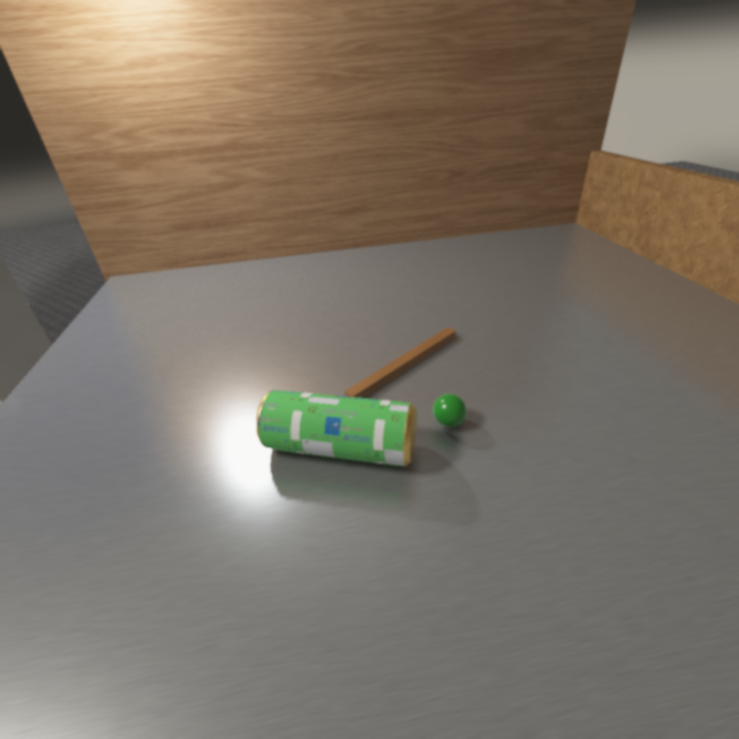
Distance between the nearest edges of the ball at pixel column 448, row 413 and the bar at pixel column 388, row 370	7 cm
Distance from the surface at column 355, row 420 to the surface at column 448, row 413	9 cm
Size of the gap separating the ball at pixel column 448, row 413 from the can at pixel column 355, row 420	2 cm
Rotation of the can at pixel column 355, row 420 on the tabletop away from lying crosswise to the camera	13°
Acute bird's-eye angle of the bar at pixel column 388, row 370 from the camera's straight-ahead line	48°
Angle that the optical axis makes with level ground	35°
